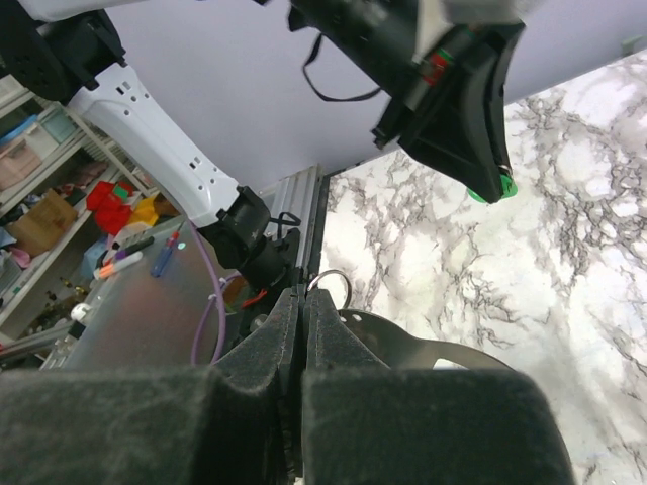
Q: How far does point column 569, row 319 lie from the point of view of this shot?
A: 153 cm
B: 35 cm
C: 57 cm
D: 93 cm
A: B: 35 cm
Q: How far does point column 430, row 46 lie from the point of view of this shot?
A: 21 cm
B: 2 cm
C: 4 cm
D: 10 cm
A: A: 21 cm
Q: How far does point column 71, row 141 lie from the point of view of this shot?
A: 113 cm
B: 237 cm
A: B: 237 cm
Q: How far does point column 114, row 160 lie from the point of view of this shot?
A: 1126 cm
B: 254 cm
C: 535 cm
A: B: 254 cm
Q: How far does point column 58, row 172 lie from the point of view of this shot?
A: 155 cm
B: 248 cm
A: B: 248 cm
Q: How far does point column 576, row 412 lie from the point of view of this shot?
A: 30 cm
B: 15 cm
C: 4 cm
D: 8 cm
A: A: 30 cm
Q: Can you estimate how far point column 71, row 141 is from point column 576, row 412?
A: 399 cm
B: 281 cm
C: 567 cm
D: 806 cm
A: B: 281 cm
